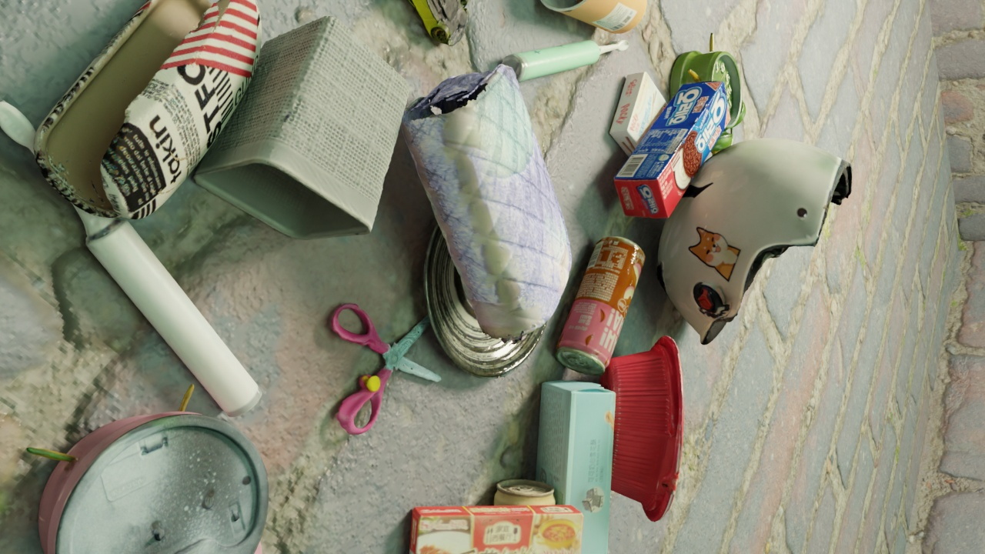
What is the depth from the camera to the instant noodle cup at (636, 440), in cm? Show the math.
Edge pixels: (638, 352), (656, 521)
Actual span across the line of sight: about 18.0 cm
Span in pixels = sqrt((656 - 638)^2 + (521 - 352)^2) = 170 px
Focal length: about 710 px
Distance = focal length * actual span / span in pixels = 710 * 18.0 / 170 = 75.2 cm
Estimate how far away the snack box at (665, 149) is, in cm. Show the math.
Edge pixels: (718, 81), (628, 216)
Actual span across the line of sight: about 19.0 cm
Span in pixels = sqrt((718 - 628)^2 + (216 - 81)^2) = 162 px
Distance = focal length * actual span / span in pixels = 710 * 19.0 / 162 = 83.3 cm
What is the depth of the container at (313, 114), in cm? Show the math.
Edge pixels: (366, 46), (268, 225)
Actual span across the line of sight: about 13.4 cm
Span in pixels = sqrt((366 - 268)^2 + (225 - 46)^2) = 204 px
Distance = focal length * actual span / span in pixels = 710 * 13.4 / 204 = 46.6 cm
